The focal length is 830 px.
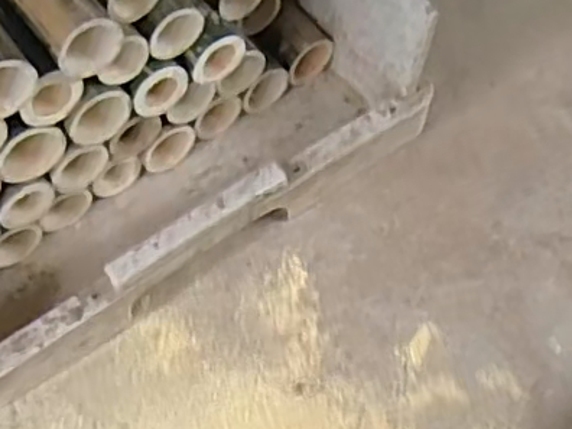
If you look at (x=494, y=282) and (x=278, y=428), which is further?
(x=494, y=282)

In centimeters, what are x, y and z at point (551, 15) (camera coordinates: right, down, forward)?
(33.8, -25.5, 108.5)

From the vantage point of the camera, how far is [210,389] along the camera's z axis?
0.816 m

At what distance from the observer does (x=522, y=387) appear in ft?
2.713

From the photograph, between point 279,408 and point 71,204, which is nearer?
point 279,408

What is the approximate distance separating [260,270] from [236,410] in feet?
0.499

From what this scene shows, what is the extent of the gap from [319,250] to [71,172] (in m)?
0.273

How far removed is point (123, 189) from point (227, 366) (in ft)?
0.777

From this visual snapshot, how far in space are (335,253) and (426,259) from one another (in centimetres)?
9.6

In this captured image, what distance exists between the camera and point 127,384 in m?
0.816

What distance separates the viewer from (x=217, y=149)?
94.9cm

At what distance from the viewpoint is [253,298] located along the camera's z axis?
86.5 centimetres

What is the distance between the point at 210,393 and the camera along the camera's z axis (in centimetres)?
81.4

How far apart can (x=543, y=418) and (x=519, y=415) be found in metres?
0.023

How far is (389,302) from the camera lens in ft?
2.841

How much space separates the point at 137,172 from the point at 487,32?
1.564 feet

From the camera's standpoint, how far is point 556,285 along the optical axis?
88.9 centimetres

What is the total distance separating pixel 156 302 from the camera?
2.833 feet

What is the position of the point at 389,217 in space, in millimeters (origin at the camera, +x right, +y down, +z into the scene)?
(111, 3, 911)

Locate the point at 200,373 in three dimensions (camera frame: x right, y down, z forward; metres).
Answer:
(-0.086, 0.158, 0.824)
